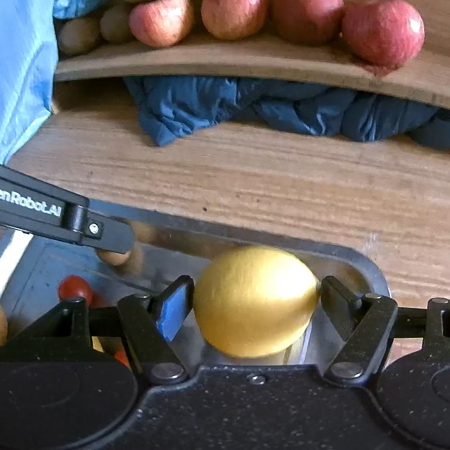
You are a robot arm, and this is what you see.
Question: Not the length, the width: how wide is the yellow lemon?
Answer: About 5.2 cm, judging by the image.

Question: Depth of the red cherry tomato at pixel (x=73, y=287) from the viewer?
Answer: That's 17.6 cm.

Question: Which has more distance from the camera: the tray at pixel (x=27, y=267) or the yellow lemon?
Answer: My answer is the tray.

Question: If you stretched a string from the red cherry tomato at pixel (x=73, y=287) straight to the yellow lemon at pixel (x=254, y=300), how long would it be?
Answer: I get 13.9 cm.

